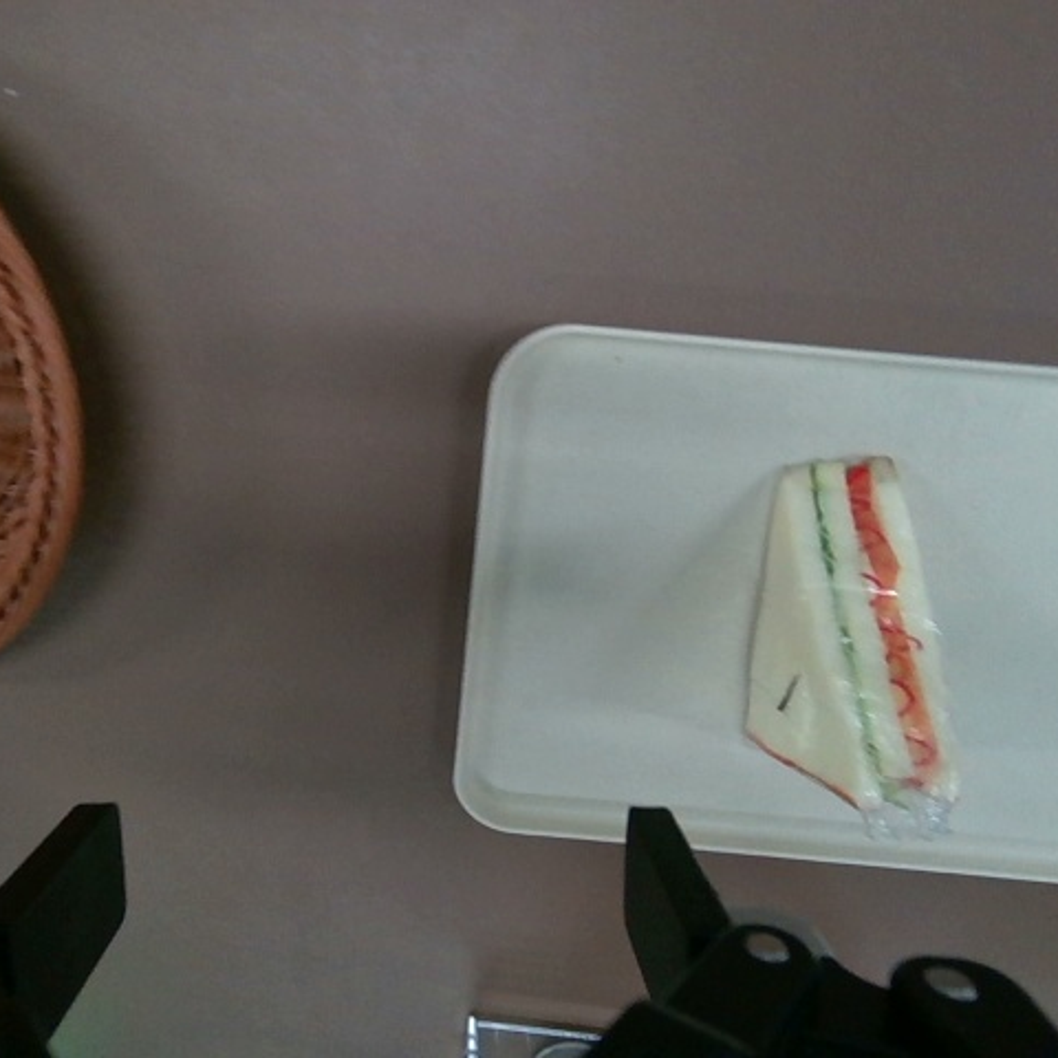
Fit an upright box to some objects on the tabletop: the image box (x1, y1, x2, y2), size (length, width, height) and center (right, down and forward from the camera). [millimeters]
clear plastic object: [747, 456, 959, 835], [127, 52, 114], [134, 47, 367] mm

